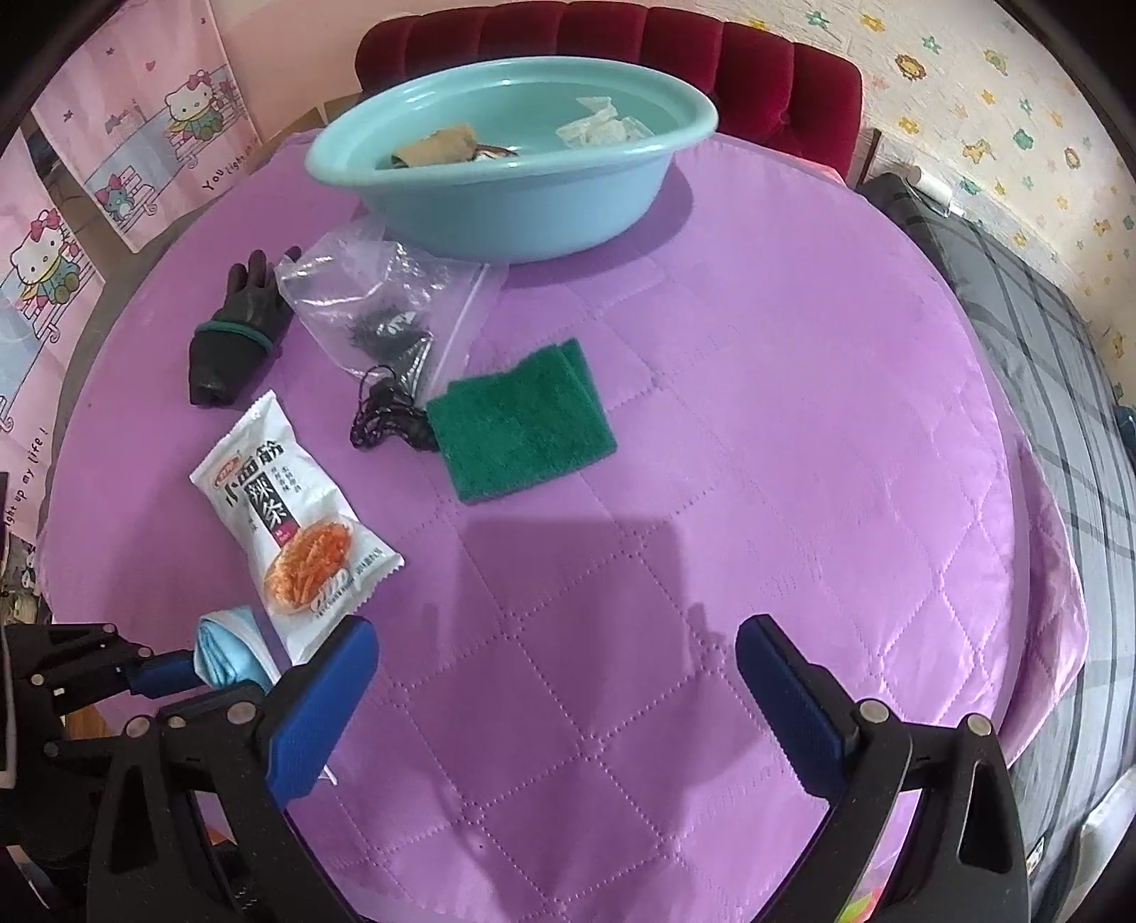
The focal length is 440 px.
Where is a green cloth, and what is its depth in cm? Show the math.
Pixel: (530, 424)
Opposite edges: (442, 453), (598, 395)
Apparent size = √((598 − 442)² + (453 − 395)²) = 166 px
Real size ≈ 7.4 cm
Distance = focal length × real size ÷ apparent size = 440 × 7.4 ÷ 166 = 19.6 cm
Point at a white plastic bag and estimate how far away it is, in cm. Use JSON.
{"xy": [373, 299], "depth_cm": 19.6}
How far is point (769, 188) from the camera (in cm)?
28.5
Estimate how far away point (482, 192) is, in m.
0.168
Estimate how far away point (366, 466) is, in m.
0.203
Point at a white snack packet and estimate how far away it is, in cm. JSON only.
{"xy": [317, 562], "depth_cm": 17.2}
